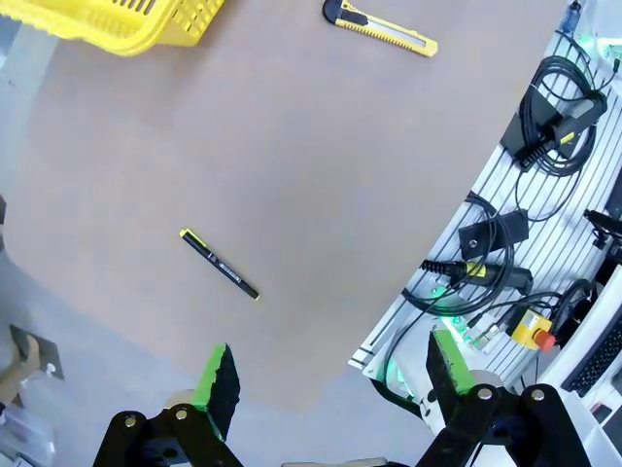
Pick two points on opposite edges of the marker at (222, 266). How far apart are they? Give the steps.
Actual size: about 13.5 cm
Opposite edges: (181, 230), (258, 298)
Apparent size = sqrt((258 - 181)^2 + (298 - 230)^2) = 103 px
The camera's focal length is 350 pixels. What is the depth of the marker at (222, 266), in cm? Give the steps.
Distance from the camera = focal length * actual size / apparent size = 350 * 13.5 / 103 = 45.9 cm
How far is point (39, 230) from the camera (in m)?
0.427
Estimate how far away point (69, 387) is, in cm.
158.8
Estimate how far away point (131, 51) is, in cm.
20.1
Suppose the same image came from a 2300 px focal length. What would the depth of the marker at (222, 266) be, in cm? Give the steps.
Distance from the camera = focal length * actual size / apparent size = 2300 * 13.5 / 103 = 301.5 cm
